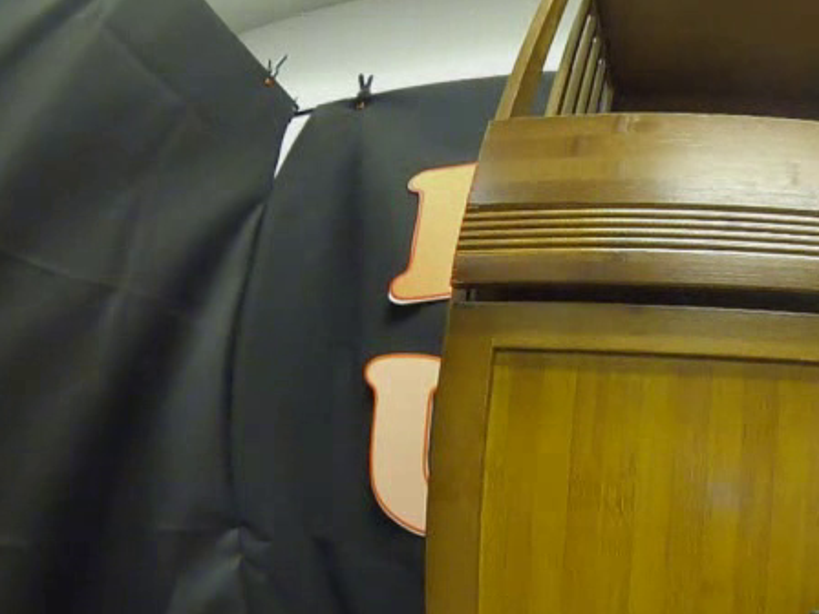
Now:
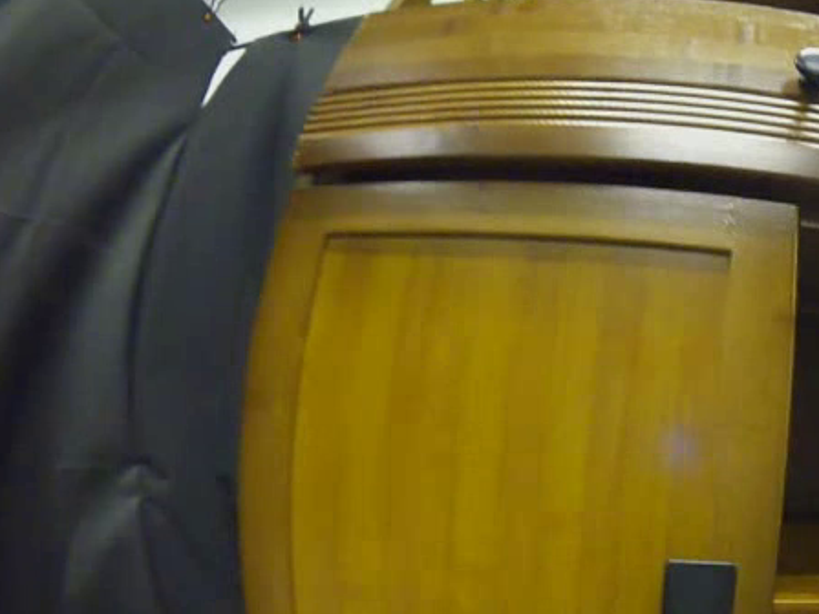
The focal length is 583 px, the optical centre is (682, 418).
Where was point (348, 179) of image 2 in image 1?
[505, 297]
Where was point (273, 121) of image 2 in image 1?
[349, 195]
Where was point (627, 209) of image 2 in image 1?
[756, 328]
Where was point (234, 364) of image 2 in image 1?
[332, 431]
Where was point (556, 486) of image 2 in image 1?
[714, 560]
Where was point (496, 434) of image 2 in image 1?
[663, 519]
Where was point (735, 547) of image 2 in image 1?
out of view
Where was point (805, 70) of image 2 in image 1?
out of view
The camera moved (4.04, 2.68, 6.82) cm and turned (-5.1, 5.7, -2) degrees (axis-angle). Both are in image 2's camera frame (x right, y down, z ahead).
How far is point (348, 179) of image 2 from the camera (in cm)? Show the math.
Match in image 1: (505, 297)
Lens distortion: too large to triangulate
Depth by eye ≈ 25.5 cm
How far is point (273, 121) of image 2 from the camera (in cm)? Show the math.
Match in image 1: (349, 195)
Lens distortion: too large to triangulate
Depth by eye ≈ 71.6 cm
